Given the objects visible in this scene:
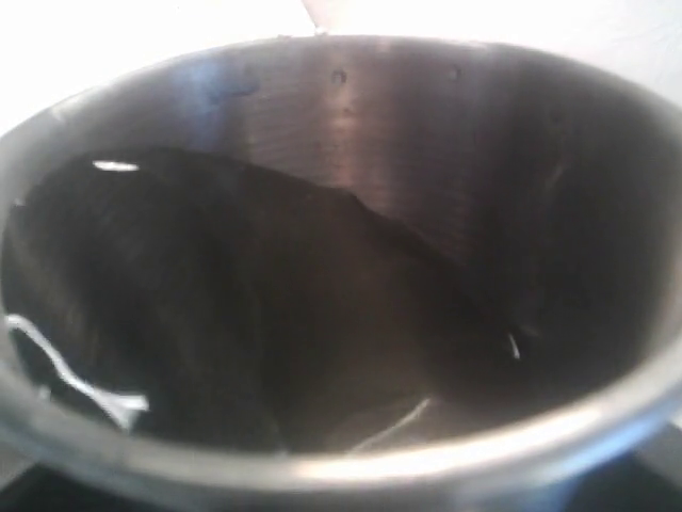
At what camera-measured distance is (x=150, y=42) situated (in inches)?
26.99

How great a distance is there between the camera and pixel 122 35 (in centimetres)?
65.7

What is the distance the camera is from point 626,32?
59.8cm

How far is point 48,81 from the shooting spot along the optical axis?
19.51 inches

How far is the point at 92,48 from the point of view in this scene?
1.936 feet

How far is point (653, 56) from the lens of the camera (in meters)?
0.571
